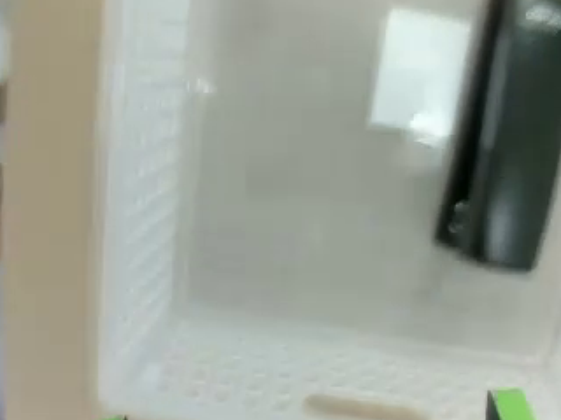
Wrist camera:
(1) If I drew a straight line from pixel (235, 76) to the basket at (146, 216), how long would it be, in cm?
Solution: 7.5 cm.
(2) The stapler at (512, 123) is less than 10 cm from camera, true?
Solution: Nope.
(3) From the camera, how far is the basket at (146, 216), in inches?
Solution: 9.4 in.
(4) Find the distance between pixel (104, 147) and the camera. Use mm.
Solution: 207 mm.
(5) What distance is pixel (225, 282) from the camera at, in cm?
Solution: 29.6 cm.
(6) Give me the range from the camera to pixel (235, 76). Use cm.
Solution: 26.9 cm.
